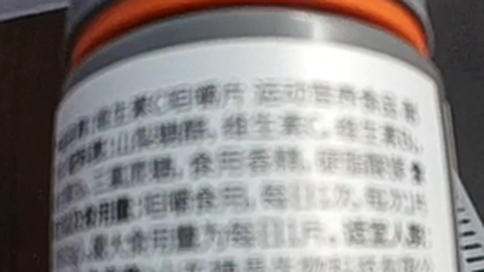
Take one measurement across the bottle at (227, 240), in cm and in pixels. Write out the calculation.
Physical size ~ 4.3 cm
Edge pixels: (52, 247), (452, 232)
Size in the image = sqrt((452 - 52)**2 + (247 - 232)**2) = 400 px
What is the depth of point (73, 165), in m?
0.058
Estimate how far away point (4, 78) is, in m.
0.516
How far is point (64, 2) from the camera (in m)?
0.642
